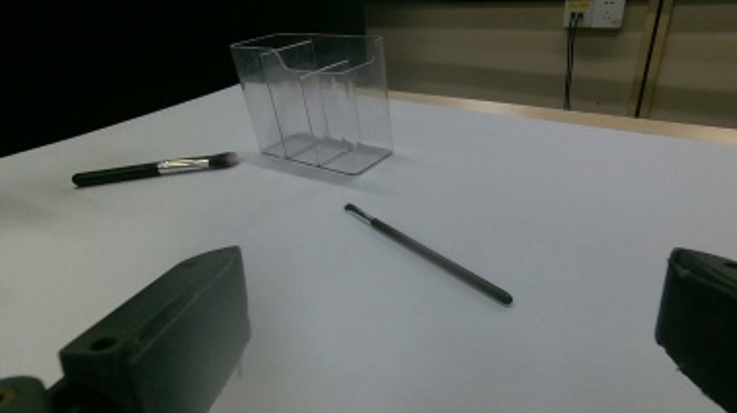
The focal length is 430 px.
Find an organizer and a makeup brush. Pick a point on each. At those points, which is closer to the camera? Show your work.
Organizer: pixel (310, 75), depth ≈ 32.1 cm
Makeup brush: pixel (201, 162), depth ≈ 38.9 cm
Depths: 32.1 < 38.9
Closer to the camera: organizer
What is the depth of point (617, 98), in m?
1.369
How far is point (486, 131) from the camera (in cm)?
41.7
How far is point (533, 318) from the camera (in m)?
0.207
